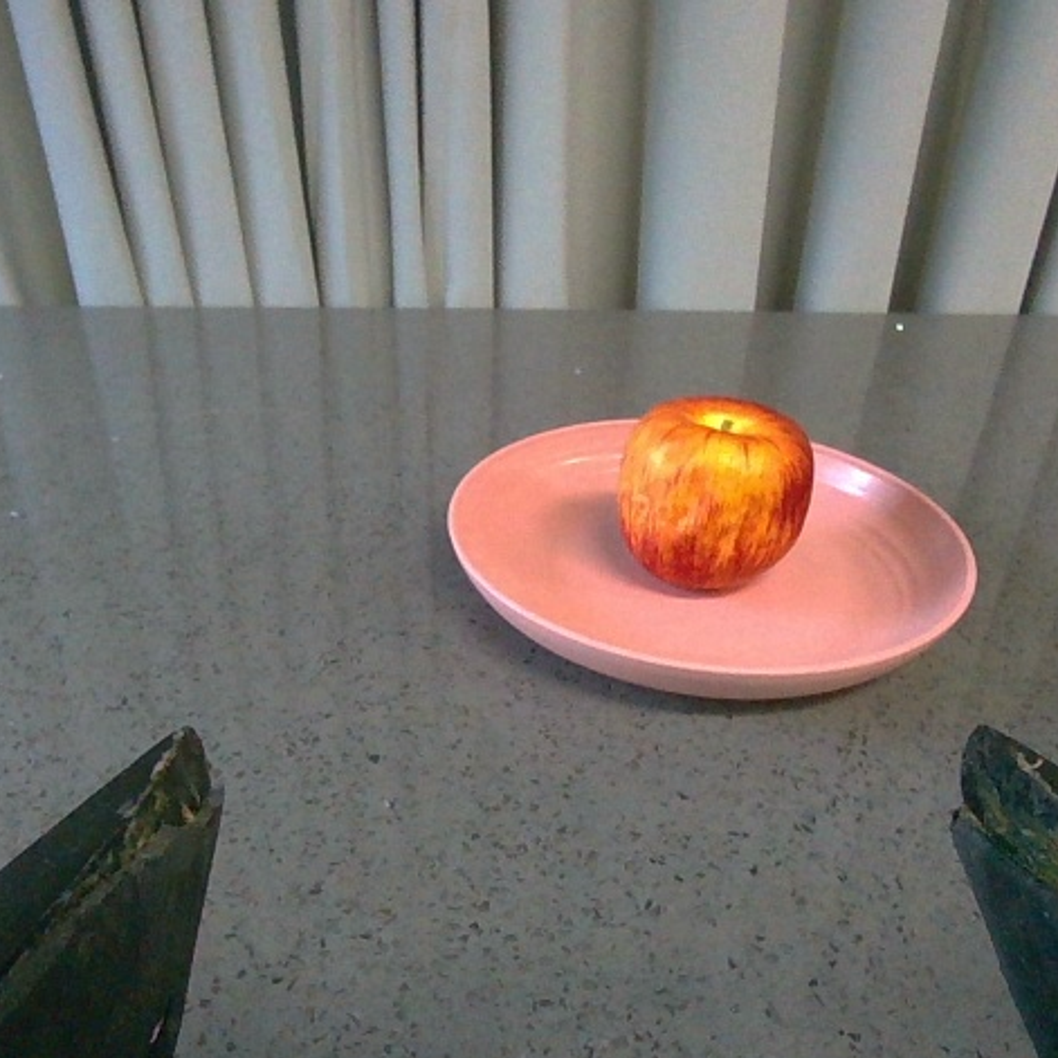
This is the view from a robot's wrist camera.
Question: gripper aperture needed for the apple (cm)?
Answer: 7

